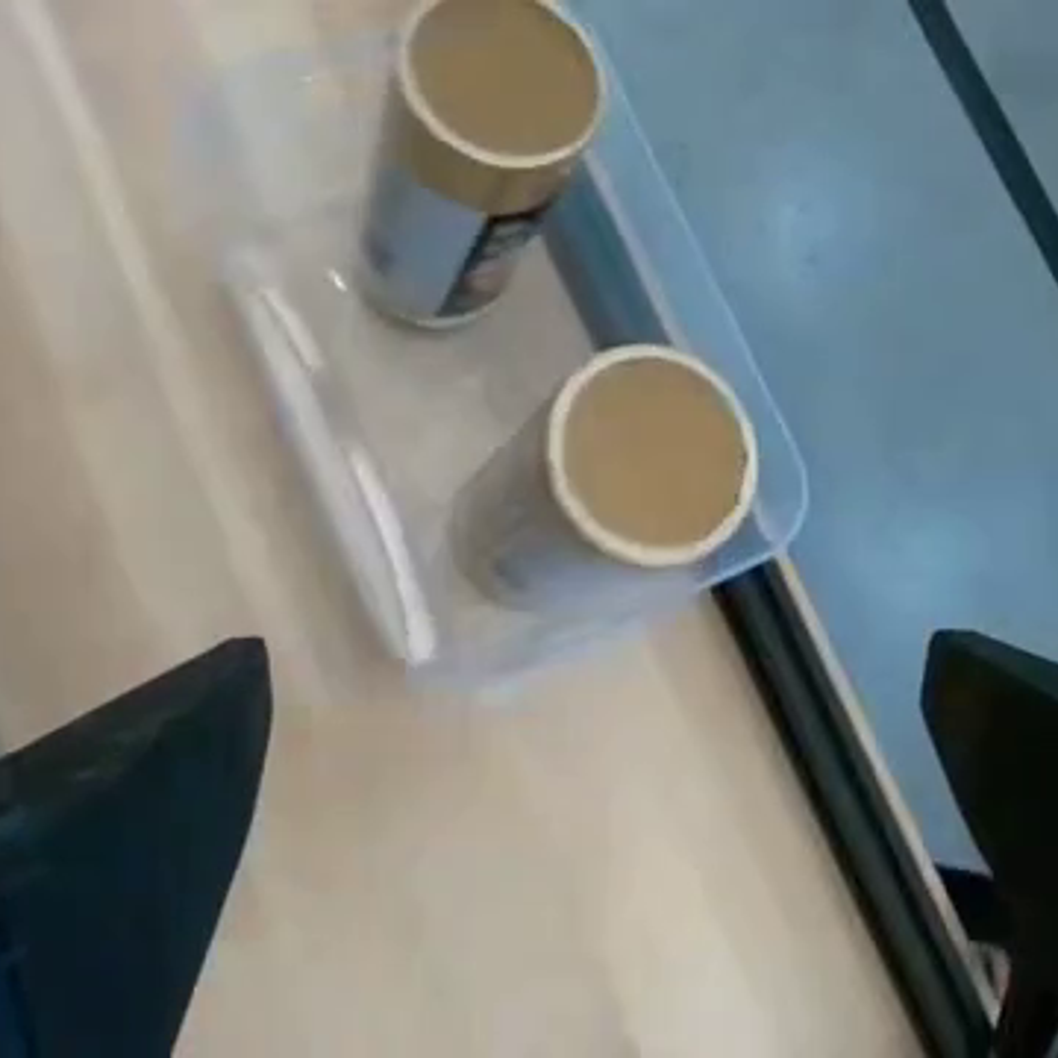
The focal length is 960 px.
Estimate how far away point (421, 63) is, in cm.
26.2
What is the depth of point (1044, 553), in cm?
145.1
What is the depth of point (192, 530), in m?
0.335
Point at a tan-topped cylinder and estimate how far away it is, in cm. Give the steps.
Location: (495, 86)
Opposite edges: (380, 145), (568, 179)
Span in the image = √((568 − 380)² + (179 − 145)²) = 191 px
True span ≈ 5.6 cm
Distance = focal length × true span ÷ span in the image = 960 × 5.6 ÷ 191 = 28.1 cm
